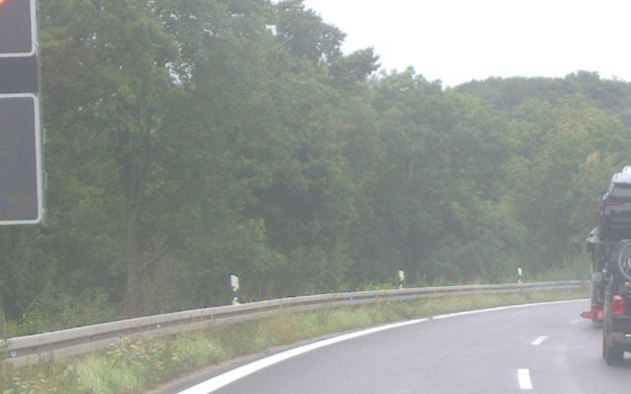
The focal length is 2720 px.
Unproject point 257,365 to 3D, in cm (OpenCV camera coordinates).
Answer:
(-80, 230, 3723)

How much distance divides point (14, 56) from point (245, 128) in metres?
44.8

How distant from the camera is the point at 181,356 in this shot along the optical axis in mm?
31255

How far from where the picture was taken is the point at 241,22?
64.0 meters

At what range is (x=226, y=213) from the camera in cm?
6613

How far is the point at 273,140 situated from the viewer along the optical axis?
7744 centimetres

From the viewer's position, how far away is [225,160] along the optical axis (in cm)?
6765

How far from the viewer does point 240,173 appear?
6858 cm

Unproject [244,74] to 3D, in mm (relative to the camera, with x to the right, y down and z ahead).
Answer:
(-1709, -2924, 65329)

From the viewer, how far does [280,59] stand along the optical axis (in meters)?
79.0

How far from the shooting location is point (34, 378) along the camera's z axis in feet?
76.8

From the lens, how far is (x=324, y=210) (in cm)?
7949

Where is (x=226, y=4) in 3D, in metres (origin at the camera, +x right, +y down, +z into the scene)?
(-2.07, -4.45, 63.44)
